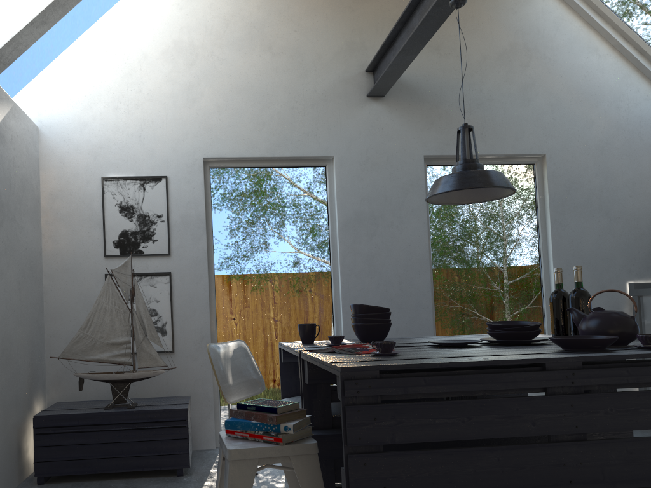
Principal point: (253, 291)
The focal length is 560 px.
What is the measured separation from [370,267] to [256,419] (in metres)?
2.35

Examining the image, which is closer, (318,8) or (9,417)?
(9,417)

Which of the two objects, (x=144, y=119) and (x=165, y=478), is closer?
(x=165, y=478)

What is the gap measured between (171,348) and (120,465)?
0.95 metres

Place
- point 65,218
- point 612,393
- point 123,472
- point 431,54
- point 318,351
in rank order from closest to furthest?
1. point 612,393
2. point 318,351
3. point 123,472
4. point 65,218
5. point 431,54

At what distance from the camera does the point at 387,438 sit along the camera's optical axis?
5.78 feet

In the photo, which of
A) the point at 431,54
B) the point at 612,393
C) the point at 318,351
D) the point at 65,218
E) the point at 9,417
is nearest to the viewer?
the point at 612,393

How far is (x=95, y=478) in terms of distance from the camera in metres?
3.39

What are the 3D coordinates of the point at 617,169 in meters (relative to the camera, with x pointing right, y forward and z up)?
(2.85, 4.37, 0.95)

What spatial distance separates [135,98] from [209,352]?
7.07 ft

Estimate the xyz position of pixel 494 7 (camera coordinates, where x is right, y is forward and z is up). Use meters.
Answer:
(1.88, 4.34, 2.22)

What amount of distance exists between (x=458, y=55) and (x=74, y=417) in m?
3.84

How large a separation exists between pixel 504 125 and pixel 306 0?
5.86 feet

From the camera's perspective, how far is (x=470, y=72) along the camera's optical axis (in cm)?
430

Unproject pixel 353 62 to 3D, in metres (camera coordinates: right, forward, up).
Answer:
(0.75, 4.22, 1.74)

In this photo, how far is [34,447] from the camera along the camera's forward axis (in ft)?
10.8

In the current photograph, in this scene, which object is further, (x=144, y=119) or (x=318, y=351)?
(x=144, y=119)

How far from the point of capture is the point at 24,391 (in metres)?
3.47

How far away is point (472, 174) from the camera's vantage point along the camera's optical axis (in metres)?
2.63

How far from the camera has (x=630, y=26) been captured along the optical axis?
428 centimetres

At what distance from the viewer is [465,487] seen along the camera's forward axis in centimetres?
178

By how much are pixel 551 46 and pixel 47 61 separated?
34.0 feet

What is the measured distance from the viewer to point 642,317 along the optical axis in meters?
4.24
